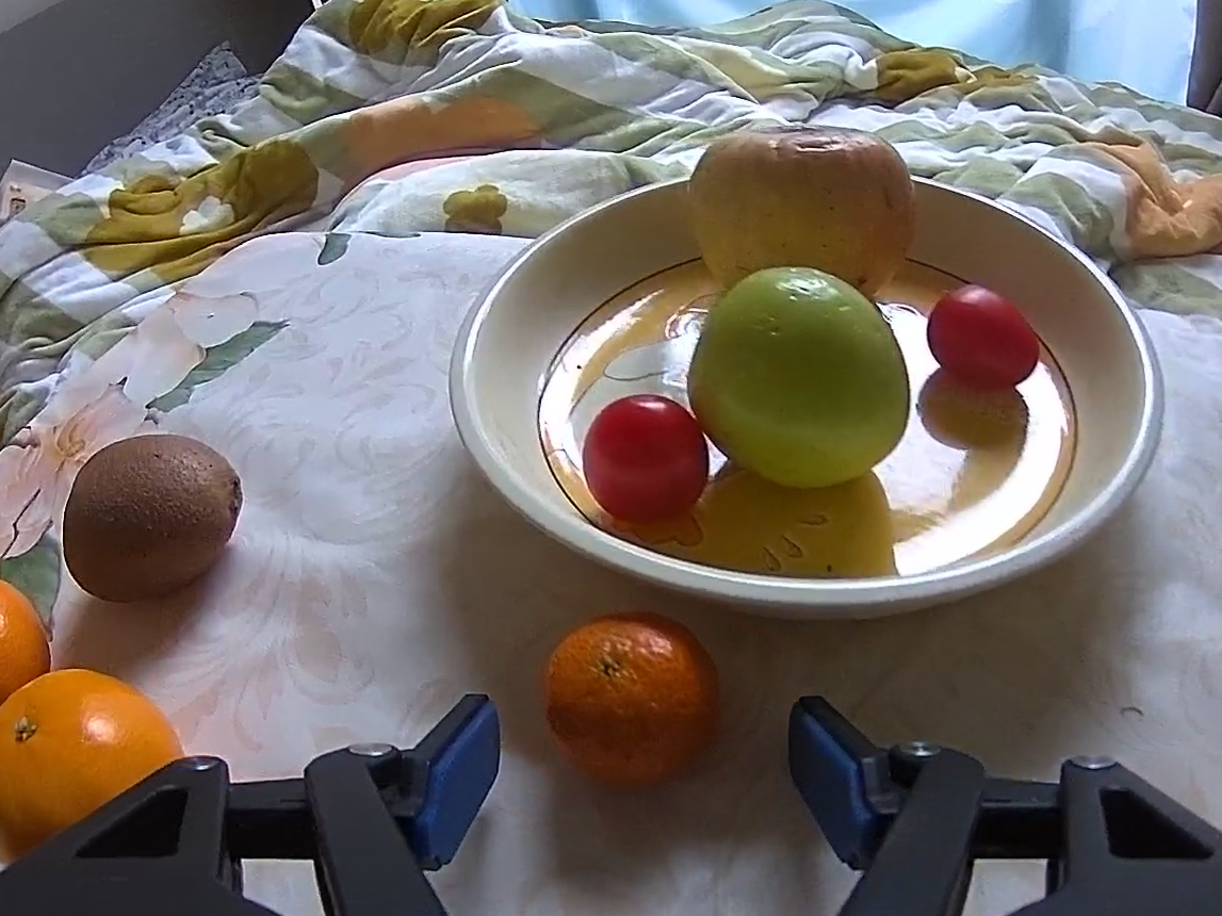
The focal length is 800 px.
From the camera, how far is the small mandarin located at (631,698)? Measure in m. 0.147 m
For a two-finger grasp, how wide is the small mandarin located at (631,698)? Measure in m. 0.034 m
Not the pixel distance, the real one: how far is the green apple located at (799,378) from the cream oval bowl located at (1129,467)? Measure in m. 0.080 m
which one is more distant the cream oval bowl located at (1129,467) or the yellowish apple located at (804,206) The yellowish apple
